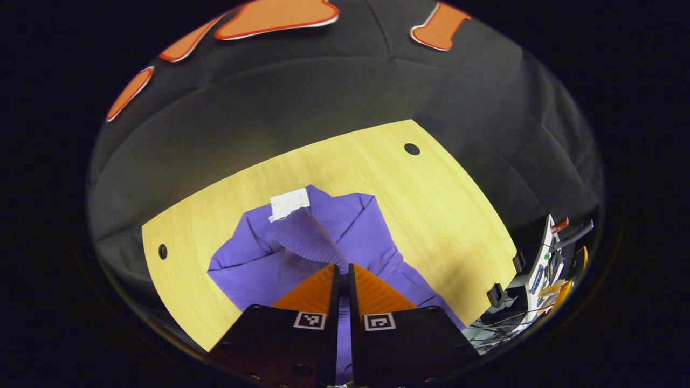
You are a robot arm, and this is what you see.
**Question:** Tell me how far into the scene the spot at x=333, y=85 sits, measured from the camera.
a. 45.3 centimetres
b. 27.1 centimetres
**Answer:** b

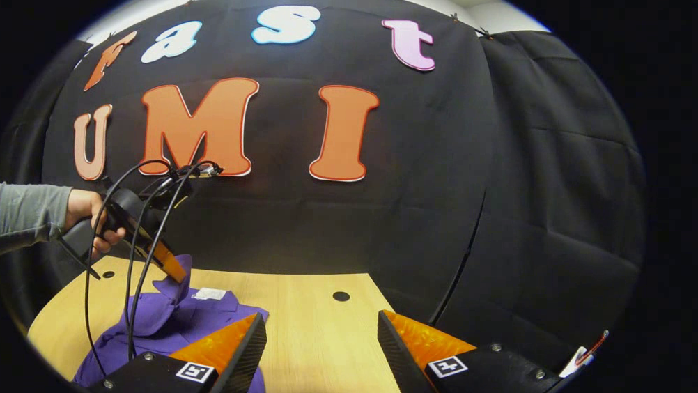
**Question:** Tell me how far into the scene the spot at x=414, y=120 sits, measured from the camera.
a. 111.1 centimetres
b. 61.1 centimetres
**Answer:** b

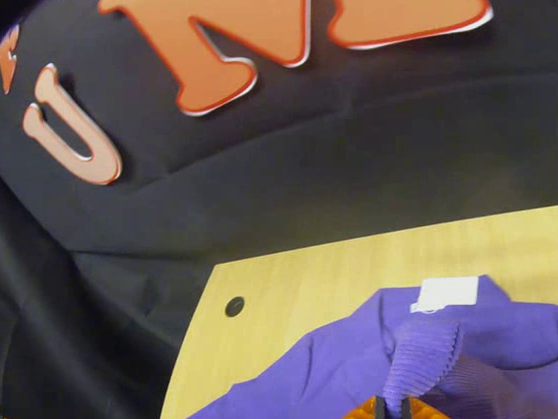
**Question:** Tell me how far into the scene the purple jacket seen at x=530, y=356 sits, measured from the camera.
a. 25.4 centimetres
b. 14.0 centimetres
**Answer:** a

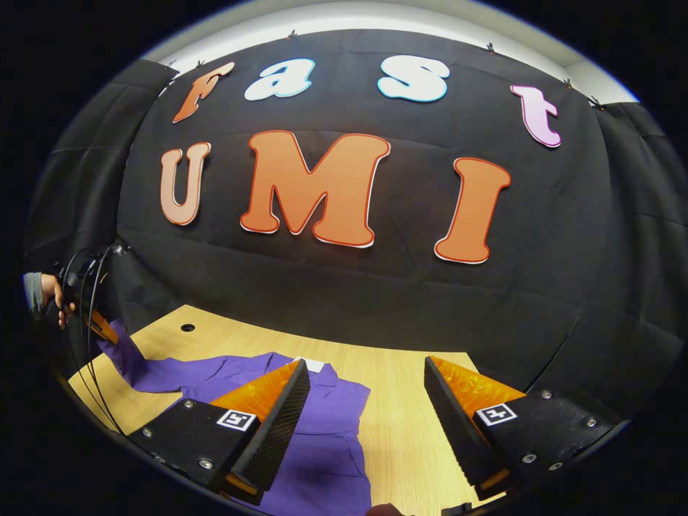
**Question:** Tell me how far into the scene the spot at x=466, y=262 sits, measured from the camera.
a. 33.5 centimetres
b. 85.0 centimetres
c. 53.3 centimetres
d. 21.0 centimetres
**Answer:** c

